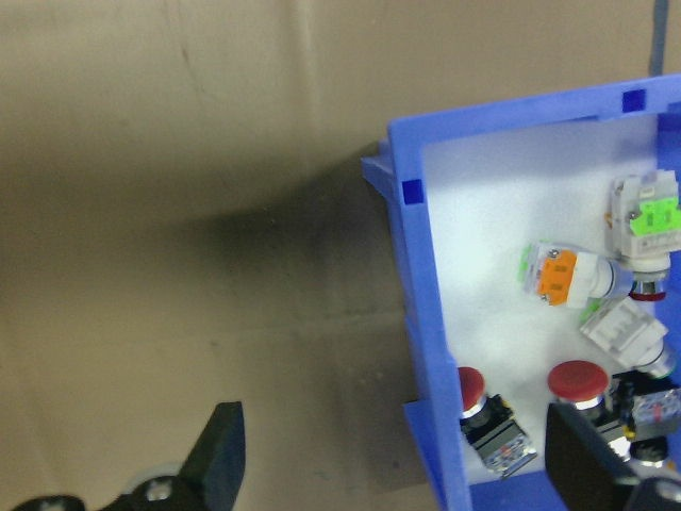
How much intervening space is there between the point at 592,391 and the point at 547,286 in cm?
8.1

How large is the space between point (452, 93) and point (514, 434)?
0.24 m

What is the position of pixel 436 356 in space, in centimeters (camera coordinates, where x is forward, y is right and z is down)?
(23.4, 4.4, 4.7)

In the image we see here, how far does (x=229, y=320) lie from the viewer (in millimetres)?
355

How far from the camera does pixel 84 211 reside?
0.33m

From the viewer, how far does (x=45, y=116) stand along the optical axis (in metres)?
0.31

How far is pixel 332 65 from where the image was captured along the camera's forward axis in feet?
1.04

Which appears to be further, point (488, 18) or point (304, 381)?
point (304, 381)

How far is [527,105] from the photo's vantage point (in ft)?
0.64

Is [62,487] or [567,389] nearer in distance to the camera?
[567,389]

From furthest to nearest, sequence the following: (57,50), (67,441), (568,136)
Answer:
(67,441) > (568,136) > (57,50)

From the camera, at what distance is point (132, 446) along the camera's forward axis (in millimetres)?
373

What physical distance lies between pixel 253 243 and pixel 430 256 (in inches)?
6.31

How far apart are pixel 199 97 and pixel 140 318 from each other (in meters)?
0.16

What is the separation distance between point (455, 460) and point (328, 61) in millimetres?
247

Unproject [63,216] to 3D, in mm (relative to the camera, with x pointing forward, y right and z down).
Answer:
(328, -188, -26)

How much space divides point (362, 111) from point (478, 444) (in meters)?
0.24

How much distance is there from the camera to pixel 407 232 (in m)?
0.21

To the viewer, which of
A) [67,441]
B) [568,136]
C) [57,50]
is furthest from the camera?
[67,441]

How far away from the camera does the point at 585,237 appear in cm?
35.0

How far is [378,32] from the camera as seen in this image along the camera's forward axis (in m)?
0.31

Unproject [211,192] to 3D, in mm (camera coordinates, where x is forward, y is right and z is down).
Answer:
(331, -90, -43)
